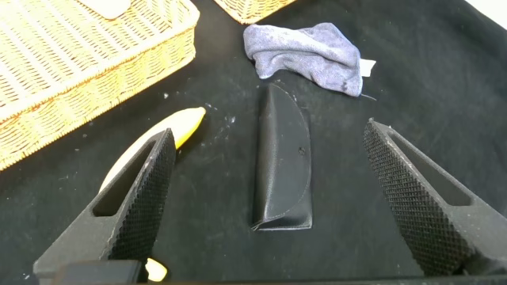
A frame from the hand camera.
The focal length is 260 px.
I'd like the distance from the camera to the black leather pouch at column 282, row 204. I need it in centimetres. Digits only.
26.4
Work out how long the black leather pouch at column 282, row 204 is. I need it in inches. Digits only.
6.7
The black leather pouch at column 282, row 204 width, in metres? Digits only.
0.062
